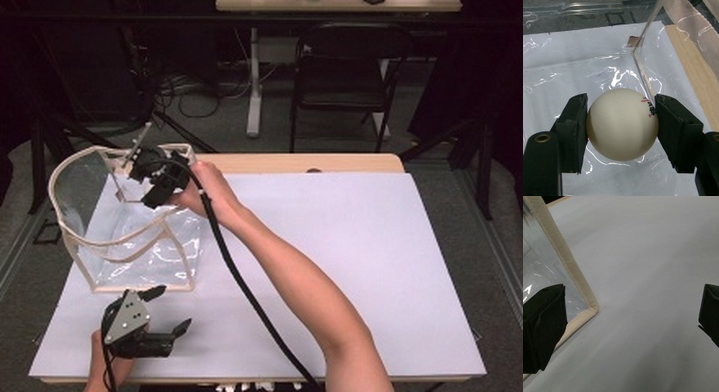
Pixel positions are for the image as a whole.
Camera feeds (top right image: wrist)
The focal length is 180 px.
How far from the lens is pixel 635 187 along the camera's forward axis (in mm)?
268

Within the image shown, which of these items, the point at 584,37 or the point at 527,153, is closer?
the point at 527,153

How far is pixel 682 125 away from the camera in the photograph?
7.6cm

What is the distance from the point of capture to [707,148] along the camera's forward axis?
0.231 feet

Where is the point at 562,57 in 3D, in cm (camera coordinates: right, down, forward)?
(-10.4, -7.2, 30.6)

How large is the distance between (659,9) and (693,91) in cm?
20.3

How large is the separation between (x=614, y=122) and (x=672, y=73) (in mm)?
301

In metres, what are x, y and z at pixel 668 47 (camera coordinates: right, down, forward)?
(0.097, -0.105, 0.381)

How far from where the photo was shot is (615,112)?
0.09 m

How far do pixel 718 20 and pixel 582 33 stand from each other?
9.99 inches

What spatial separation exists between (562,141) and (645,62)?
11.92 inches

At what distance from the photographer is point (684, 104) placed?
349mm

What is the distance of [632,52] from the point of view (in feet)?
1.14

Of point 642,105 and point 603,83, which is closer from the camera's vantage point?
point 642,105

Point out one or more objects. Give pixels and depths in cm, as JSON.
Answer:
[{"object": "white ball", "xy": [622, 123], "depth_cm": 8.7}]

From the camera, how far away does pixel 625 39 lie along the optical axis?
0.35 metres

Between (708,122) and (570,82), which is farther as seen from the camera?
(708,122)

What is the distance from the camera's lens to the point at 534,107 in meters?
0.27
